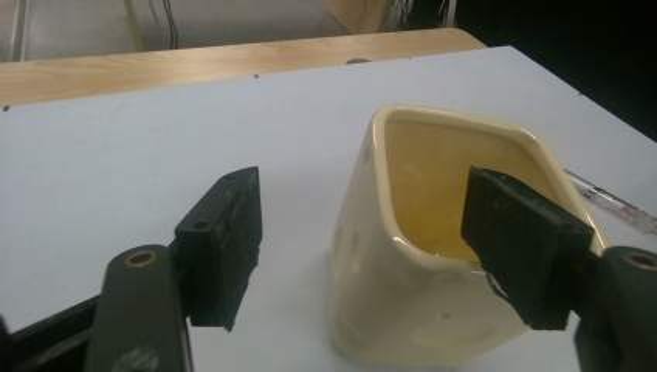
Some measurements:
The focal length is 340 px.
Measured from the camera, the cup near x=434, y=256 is 3.9 in away.
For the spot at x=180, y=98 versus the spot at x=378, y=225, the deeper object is the spot at x=180, y=98.
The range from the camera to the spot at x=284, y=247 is 8.5 in.
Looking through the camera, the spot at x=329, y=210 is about 9.6 in away.
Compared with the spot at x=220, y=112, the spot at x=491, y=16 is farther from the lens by 33.3 in.
